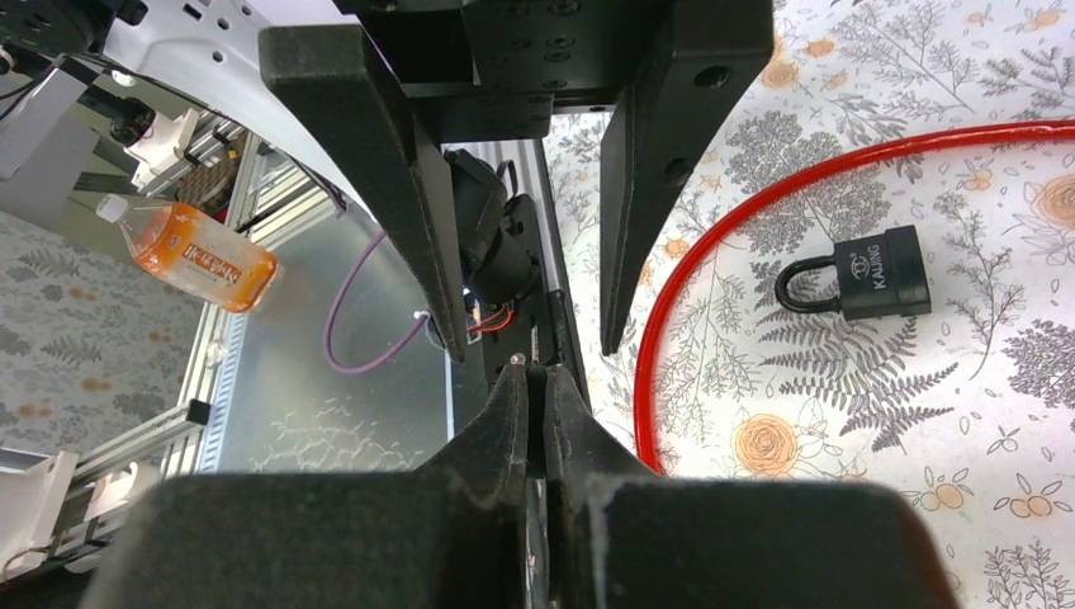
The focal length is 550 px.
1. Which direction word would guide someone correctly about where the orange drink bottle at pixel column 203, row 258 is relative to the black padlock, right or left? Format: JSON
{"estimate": "left"}
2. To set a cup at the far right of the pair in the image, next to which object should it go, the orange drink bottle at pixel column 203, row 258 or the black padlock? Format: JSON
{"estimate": "the black padlock"}
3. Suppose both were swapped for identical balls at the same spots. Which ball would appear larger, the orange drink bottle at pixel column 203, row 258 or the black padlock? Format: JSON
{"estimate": "the black padlock"}
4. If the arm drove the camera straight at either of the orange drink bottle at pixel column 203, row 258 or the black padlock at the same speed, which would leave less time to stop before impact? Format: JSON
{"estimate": "the black padlock"}
